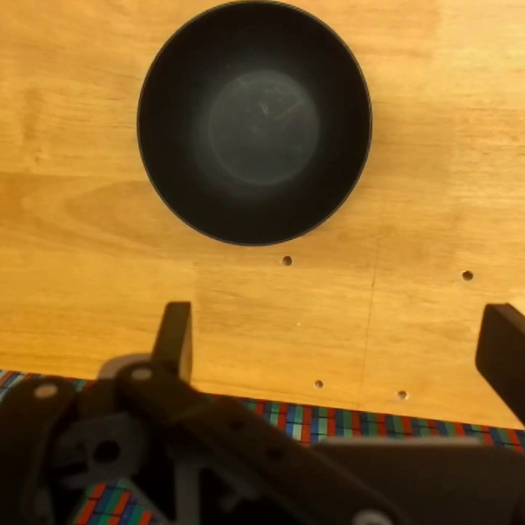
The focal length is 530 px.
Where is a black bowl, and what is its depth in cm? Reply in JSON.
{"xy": [257, 108], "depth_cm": 45.8}
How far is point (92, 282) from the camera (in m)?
0.542
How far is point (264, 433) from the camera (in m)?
0.089
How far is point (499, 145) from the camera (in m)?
0.440
